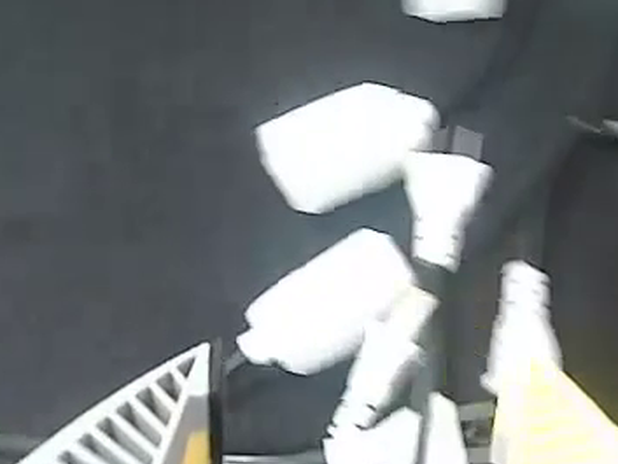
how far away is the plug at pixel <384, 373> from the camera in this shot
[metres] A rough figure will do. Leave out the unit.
0.24

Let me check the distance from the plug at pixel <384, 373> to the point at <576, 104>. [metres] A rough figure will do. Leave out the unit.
0.12

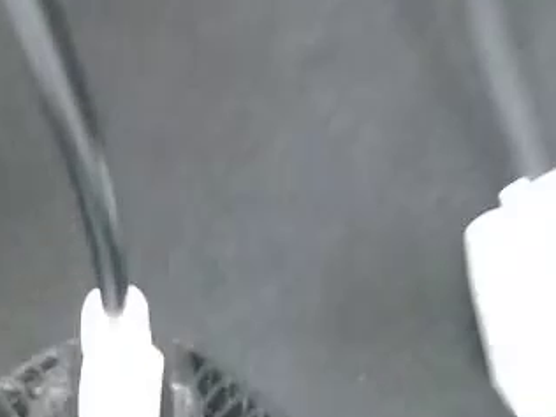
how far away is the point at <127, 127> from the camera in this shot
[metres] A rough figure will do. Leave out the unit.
0.19

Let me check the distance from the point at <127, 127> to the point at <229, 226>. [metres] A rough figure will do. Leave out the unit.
0.03

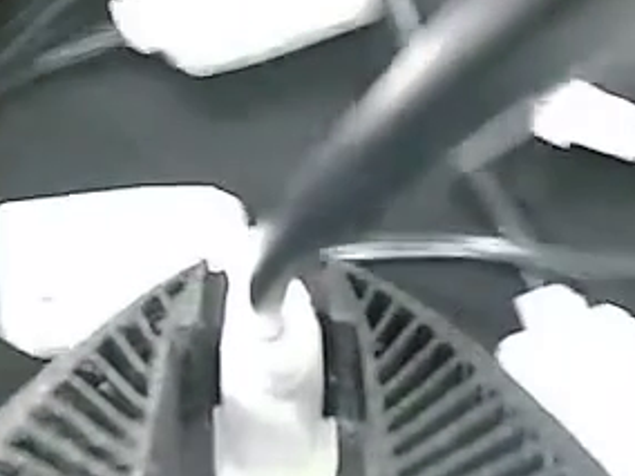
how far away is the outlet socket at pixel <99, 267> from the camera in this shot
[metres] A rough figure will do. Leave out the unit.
0.21

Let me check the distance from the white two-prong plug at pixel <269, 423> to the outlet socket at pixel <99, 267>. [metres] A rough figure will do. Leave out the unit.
0.10

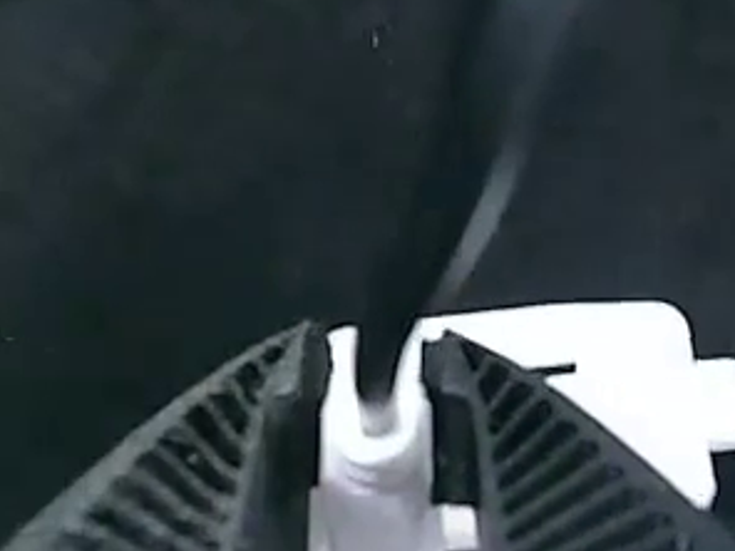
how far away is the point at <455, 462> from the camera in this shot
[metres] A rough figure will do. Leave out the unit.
0.12

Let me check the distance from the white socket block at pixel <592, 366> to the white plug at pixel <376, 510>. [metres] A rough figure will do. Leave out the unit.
0.03

